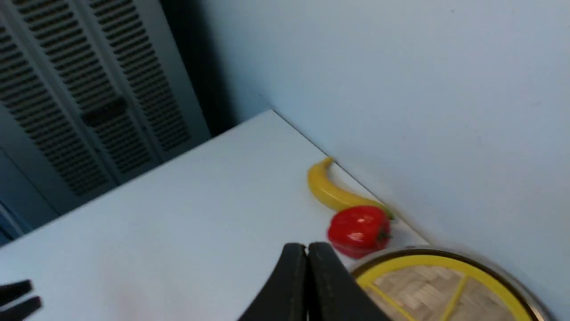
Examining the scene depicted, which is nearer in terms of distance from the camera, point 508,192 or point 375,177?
point 508,192

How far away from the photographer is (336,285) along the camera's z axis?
0.293 feet

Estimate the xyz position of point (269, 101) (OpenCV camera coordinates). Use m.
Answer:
(-0.053, -0.147, 0.892)

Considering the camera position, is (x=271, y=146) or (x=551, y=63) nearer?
(x=551, y=63)

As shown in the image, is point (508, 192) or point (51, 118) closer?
point (508, 192)

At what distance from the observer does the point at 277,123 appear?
2.839 ft

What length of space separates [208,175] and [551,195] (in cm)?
56.7

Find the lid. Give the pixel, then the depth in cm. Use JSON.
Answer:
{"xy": [427, 290], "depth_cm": 48.8}

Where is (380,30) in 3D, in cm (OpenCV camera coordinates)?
(10.4, -16.5, 48.6)

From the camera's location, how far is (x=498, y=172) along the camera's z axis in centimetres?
44.4

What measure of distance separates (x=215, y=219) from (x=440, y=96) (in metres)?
0.425

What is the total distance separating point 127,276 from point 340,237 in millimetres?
344

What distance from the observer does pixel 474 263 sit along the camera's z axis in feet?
1.679

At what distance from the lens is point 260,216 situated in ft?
2.283

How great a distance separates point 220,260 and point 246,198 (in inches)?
5.08

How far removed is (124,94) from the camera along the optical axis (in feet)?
2.869

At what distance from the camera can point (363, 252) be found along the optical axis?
1.946 ft

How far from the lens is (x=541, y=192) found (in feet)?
1.335

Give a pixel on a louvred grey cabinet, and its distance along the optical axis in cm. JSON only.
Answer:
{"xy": [88, 88], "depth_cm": 82.8}
